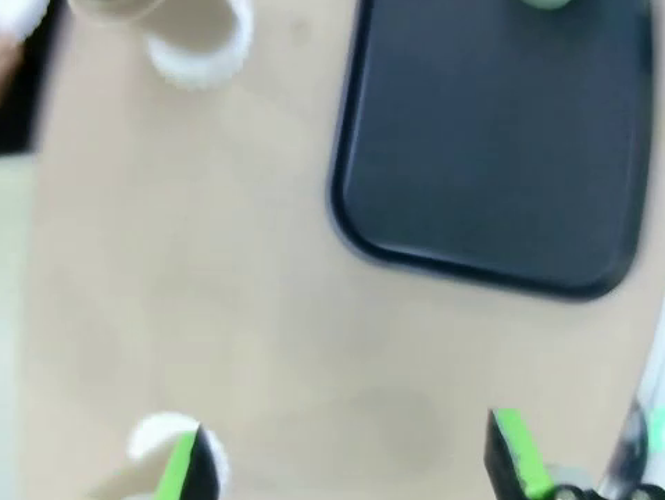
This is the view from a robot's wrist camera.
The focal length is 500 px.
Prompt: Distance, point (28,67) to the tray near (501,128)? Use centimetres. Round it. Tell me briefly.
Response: Approximately 50 cm.

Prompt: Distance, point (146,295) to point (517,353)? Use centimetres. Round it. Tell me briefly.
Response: Approximately 32 cm.

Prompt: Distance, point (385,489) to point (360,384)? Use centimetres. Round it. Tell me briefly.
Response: Approximately 10 cm.

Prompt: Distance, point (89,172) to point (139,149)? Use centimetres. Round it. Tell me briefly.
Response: Approximately 6 cm.

